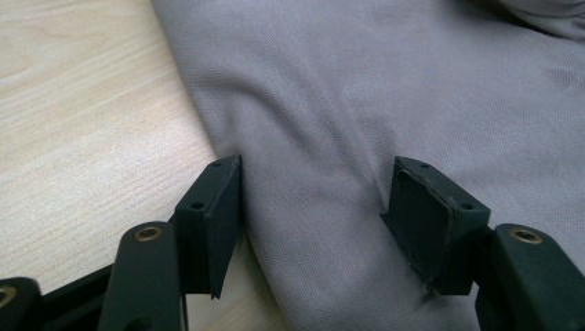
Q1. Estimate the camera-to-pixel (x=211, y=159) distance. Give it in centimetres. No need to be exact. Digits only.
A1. 11

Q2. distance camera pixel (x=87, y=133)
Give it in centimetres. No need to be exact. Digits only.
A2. 12

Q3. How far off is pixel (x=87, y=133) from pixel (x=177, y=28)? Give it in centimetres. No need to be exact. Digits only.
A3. 5

